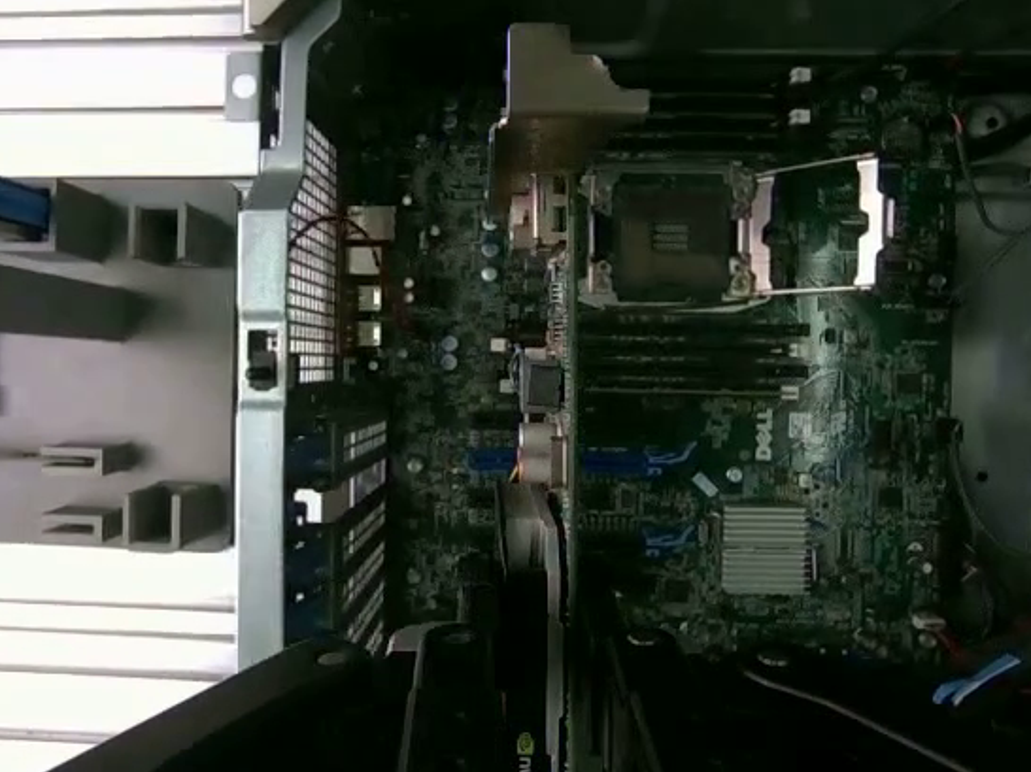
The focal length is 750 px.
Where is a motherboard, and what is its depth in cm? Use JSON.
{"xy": [756, 499], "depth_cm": 38.1}
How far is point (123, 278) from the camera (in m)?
0.419
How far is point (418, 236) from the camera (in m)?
0.392
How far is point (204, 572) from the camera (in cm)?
41.8
